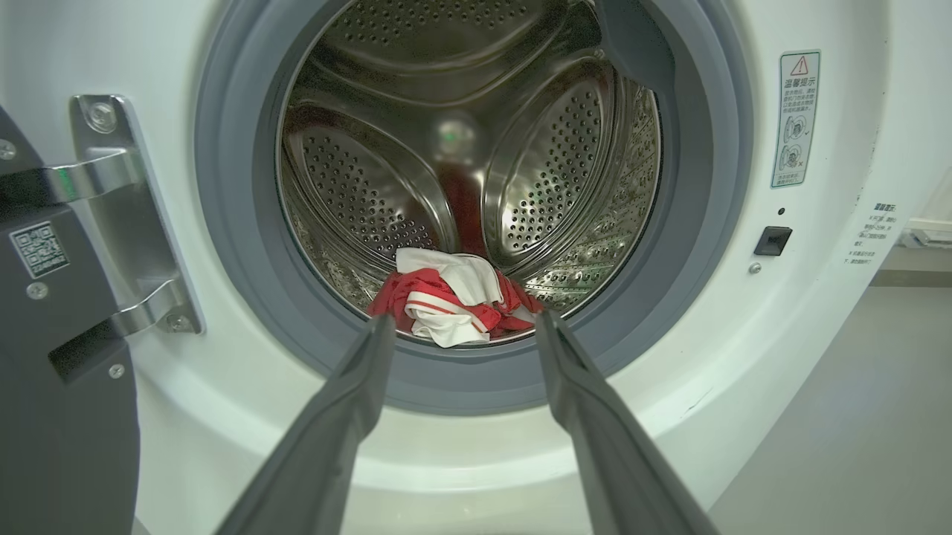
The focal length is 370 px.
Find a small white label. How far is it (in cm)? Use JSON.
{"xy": [798, 62], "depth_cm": 18.4}
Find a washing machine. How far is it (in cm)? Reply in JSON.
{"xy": [672, 151], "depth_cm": 24.5}
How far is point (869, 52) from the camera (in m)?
0.176
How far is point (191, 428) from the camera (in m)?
0.230
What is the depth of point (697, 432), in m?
0.306
